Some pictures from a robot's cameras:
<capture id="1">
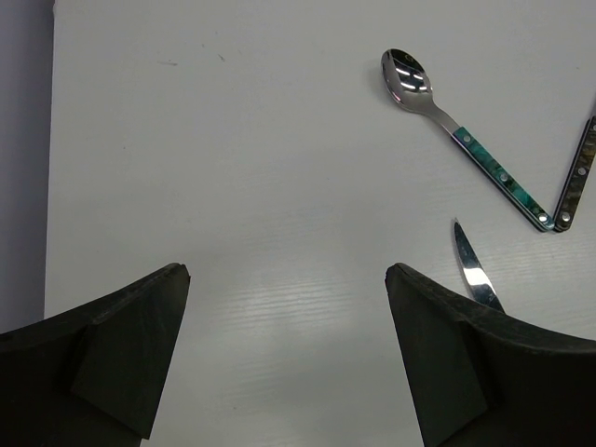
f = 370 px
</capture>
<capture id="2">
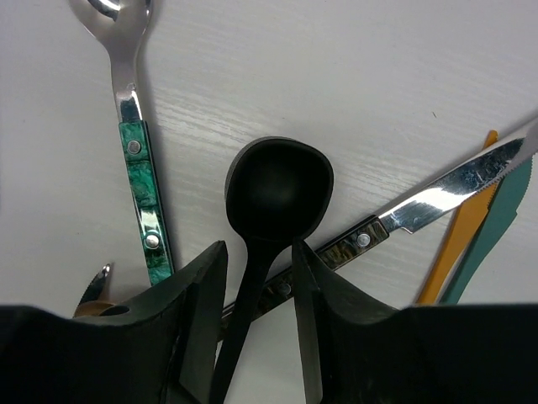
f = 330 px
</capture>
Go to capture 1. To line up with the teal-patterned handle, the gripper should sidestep right.
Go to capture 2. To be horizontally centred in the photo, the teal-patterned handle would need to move right.
